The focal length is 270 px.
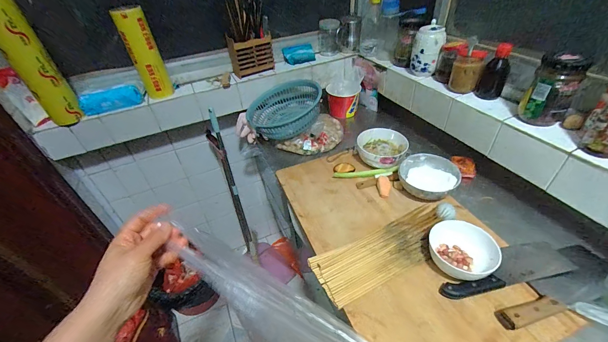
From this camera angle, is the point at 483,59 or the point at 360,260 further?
the point at 483,59

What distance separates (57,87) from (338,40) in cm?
96.4

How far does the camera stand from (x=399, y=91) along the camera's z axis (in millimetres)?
1004

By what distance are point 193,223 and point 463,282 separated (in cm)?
125.1

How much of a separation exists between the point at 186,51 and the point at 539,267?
3.962ft

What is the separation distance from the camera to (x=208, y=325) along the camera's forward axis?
4.309ft

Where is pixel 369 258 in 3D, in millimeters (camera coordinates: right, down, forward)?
(142, 192, 594)

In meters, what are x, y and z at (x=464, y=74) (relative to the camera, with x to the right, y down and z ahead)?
(0.448, -0.269, 0.761)

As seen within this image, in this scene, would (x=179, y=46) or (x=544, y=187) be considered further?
(x=179, y=46)

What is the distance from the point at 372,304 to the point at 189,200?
1086 millimetres

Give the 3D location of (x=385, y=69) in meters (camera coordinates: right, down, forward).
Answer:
(0.305, -0.380, 1.020)

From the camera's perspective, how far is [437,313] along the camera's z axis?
51.8 centimetres

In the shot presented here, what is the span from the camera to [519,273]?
56.2cm

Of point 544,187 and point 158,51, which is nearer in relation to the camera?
point 544,187

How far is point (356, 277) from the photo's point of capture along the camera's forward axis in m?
0.569

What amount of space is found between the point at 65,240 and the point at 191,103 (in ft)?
2.509

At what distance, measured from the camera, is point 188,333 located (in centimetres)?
129.4

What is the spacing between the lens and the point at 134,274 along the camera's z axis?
0.301 metres

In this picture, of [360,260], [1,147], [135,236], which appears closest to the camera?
[135,236]

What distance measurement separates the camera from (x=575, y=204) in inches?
23.44

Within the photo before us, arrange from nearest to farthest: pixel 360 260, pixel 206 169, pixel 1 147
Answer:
pixel 360 260, pixel 1 147, pixel 206 169

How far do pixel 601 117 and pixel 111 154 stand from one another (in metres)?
1.406

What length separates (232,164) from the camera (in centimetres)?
135.8
